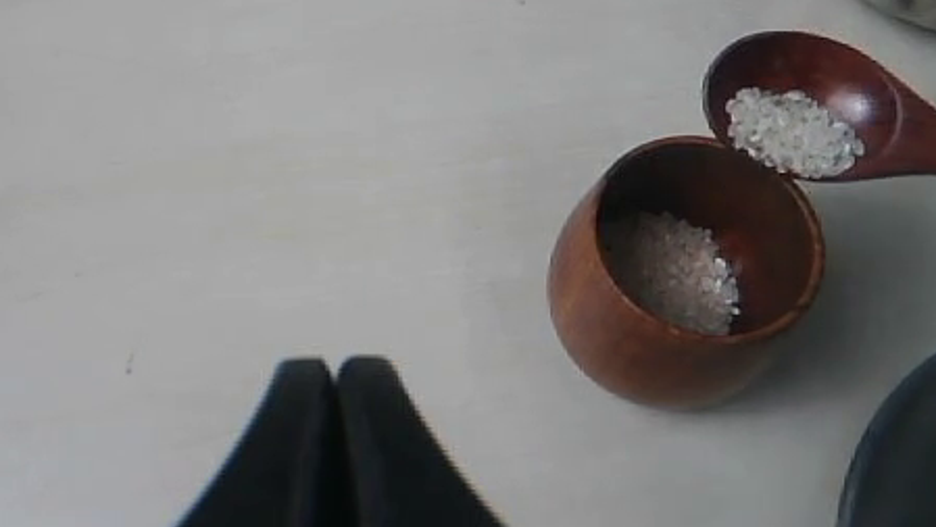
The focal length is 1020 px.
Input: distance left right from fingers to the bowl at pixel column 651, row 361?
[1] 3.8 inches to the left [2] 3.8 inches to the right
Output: [2]
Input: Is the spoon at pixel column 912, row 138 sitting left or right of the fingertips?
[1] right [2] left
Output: [1]
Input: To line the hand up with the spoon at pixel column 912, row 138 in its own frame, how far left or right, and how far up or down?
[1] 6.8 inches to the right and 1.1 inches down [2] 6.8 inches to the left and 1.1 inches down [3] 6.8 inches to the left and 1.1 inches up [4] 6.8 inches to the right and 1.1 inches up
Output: [1]
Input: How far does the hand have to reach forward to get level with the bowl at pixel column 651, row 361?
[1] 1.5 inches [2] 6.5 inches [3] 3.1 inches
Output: [2]
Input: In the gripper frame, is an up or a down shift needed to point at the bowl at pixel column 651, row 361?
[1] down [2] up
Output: [1]
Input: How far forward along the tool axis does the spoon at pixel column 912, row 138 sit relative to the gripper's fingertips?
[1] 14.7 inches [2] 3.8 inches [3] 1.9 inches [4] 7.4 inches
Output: [4]
